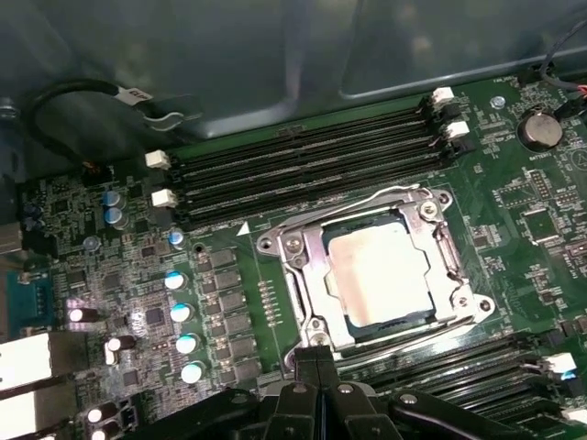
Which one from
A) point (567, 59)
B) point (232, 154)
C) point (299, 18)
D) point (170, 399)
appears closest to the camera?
point (299, 18)

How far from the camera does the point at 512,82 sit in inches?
8.23

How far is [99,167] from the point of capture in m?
0.18

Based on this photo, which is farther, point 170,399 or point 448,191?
point 448,191

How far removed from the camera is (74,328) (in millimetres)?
165

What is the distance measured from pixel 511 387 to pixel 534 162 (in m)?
0.12

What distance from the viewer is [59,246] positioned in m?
0.18

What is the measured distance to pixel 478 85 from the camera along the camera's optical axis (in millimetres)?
208

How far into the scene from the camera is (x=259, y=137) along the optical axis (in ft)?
0.64

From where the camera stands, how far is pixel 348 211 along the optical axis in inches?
7.18

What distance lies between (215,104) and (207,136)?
0.02m

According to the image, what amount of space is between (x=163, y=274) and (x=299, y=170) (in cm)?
8.4

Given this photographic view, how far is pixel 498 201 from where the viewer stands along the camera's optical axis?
18.9cm

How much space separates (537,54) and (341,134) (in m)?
0.12

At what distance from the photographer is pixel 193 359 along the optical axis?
0.533 ft

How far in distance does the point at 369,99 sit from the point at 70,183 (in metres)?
0.16

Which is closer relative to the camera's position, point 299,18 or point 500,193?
point 299,18

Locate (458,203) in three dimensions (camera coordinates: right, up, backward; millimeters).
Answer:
(86, 11, -188)

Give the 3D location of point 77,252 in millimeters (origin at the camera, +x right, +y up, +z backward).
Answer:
(-104, -14, -175)

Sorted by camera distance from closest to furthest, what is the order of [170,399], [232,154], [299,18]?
[299,18]
[170,399]
[232,154]

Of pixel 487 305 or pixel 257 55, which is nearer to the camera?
pixel 257 55

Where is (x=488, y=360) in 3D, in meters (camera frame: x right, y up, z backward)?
(0.090, -0.063, -0.165)

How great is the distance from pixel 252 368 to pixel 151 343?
48 mm
